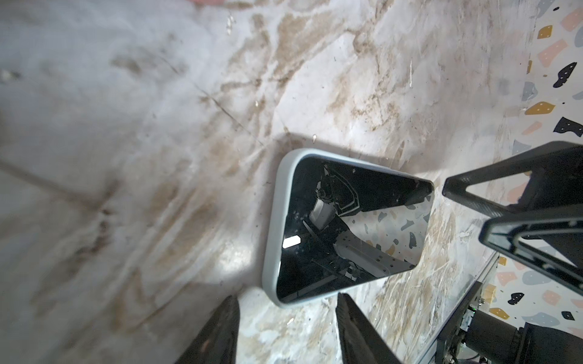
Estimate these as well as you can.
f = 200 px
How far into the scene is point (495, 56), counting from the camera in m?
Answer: roughly 0.275 m
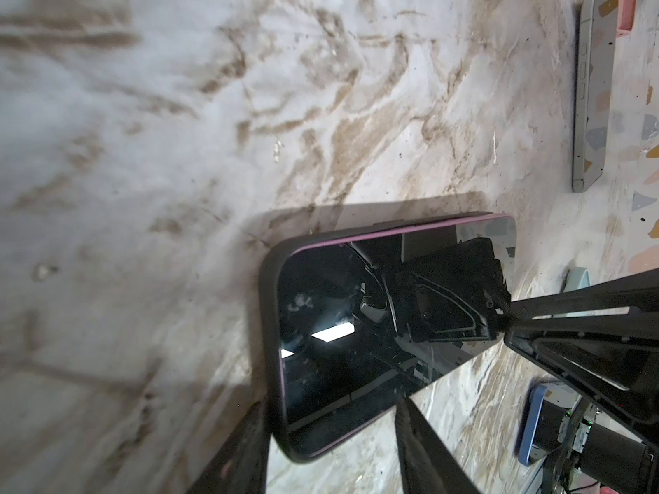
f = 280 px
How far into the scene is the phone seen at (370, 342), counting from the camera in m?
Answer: roughly 0.107 m
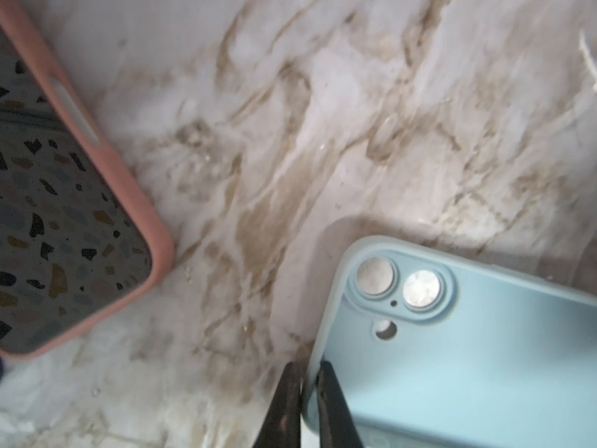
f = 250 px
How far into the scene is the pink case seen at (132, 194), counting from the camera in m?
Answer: roughly 0.082 m
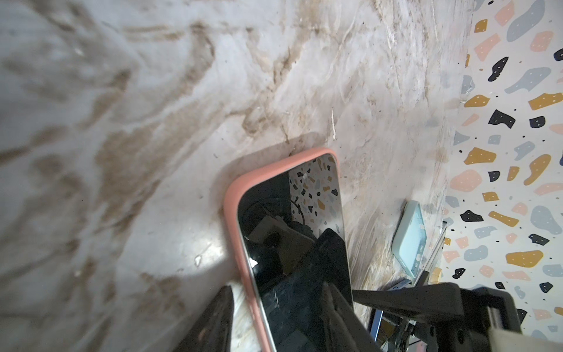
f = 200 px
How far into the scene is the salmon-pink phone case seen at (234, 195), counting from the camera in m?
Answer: roughly 0.084 m
